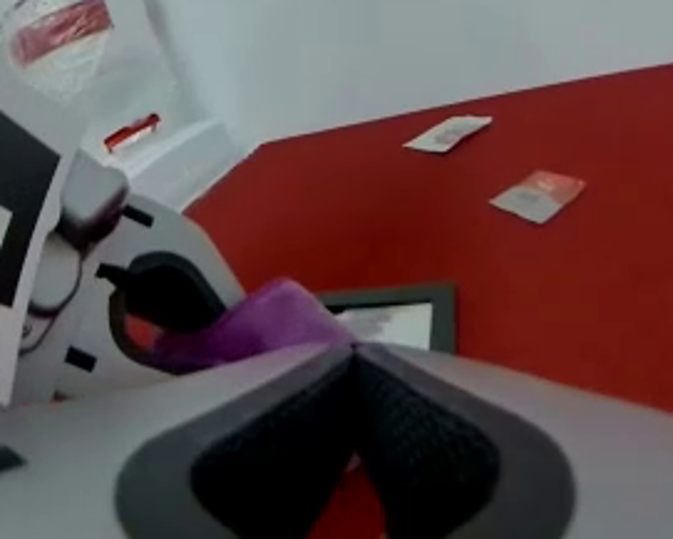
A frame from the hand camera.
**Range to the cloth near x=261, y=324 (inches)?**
7.1 in

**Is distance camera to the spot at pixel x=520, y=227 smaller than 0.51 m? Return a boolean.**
True

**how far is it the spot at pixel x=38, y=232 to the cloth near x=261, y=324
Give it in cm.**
10.4 cm

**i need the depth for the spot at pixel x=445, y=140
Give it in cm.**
46.3 cm

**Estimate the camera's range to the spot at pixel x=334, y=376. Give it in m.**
0.104 m

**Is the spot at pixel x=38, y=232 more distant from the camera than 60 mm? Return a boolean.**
True

